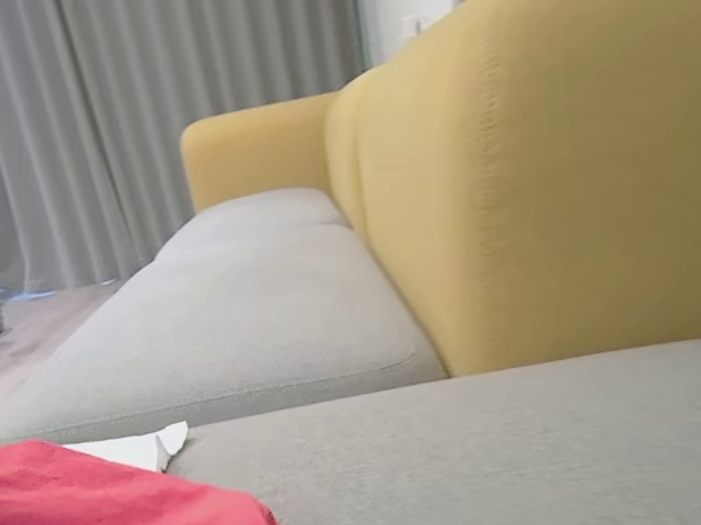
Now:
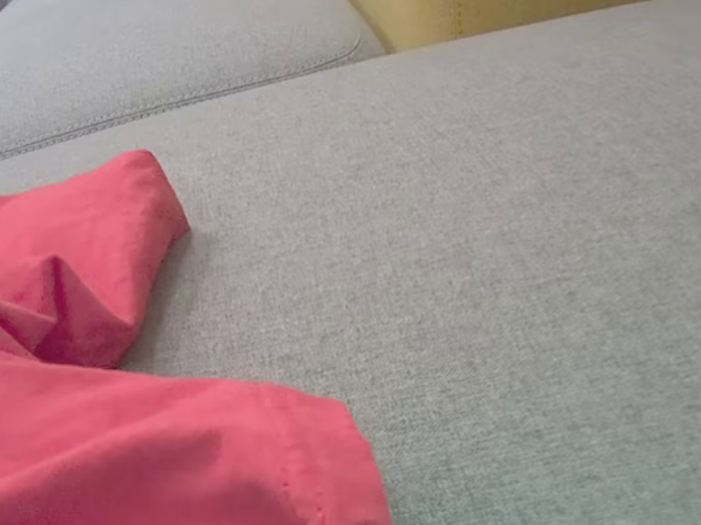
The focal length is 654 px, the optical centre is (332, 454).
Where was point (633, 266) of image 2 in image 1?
out of view
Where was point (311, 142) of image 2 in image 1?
[392, 468]
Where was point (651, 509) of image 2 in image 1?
out of view
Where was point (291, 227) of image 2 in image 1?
out of view
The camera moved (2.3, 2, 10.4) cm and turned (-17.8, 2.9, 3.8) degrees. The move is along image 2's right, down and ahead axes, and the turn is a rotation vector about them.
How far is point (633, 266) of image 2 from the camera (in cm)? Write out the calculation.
Match in image 1: out of view, so can't triangulate
Depth ≈ 18.8 cm
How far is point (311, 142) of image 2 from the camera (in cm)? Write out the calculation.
Match in image 1: (392, 468)
Lens distortion: small
Corrected for the turn = (392, 468) rotated by (17.8, -2.9, -3.8) degrees = (354, 257)
Disparity in y = 257 − 142 = 115 px
Pixels from centre = 257 − 454 = -197 px
Depth = (focal length × move down − pixels from centre × move ahead) ÷ disparity = (654 × 2 − (-197) × 10.4) ÷ 115 = (1308 − (-2048.8)) ÷ 115 = 3356.8 ÷ 115 = 29.2 cm
